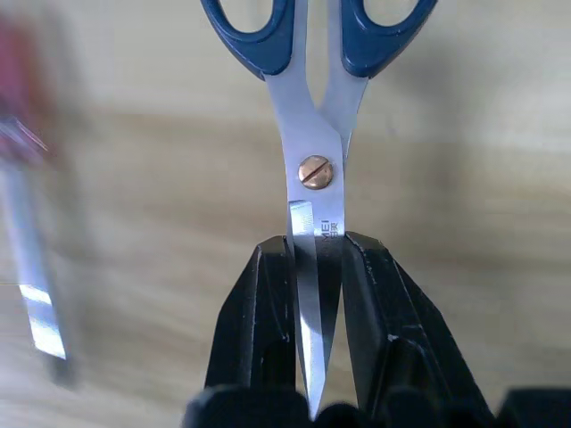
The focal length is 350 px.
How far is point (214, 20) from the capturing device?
9.1 centimetres

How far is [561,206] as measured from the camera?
13.1 cm

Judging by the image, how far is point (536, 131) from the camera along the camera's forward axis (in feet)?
0.436

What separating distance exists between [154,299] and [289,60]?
0.111m

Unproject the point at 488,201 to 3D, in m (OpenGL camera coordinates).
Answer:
(0.078, 0.006, -0.134)

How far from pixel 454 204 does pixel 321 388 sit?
0.084 metres

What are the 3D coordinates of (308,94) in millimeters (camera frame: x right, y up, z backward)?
(6, 33, -95)

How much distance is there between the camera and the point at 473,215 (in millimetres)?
134

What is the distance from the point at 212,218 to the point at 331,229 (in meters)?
0.069

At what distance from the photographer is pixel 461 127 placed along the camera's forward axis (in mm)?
136

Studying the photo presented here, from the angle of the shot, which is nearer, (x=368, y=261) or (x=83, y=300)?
(x=368, y=261)

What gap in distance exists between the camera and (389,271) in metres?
0.077

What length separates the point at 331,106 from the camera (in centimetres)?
9.6

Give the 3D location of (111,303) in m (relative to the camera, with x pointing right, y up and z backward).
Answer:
(-0.076, -0.038, -0.153)

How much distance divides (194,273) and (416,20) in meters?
0.119

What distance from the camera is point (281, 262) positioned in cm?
8.1

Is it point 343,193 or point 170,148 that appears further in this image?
point 170,148

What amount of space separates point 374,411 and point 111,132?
15.1cm

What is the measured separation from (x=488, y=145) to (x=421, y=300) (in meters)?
0.092

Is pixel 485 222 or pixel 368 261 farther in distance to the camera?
pixel 485 222

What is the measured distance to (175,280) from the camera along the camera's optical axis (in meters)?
0.150
